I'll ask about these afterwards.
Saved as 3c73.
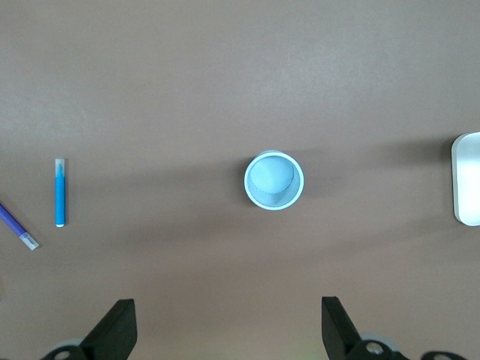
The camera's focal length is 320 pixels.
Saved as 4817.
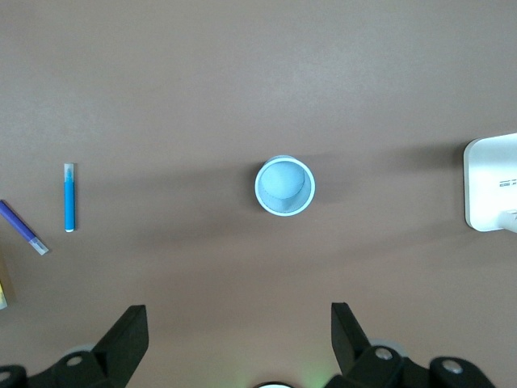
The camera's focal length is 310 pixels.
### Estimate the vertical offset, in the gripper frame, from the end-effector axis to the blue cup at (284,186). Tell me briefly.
Approximately 1.1 inches up.

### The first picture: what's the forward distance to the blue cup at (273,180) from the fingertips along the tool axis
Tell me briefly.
Approx. 16.4 inches.

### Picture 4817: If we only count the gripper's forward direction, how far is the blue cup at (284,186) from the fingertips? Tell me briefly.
Estimated 16.0 inches.

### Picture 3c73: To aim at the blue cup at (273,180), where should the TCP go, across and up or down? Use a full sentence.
Move the gripper 2.2 inches to the right and 1.1 inches up.

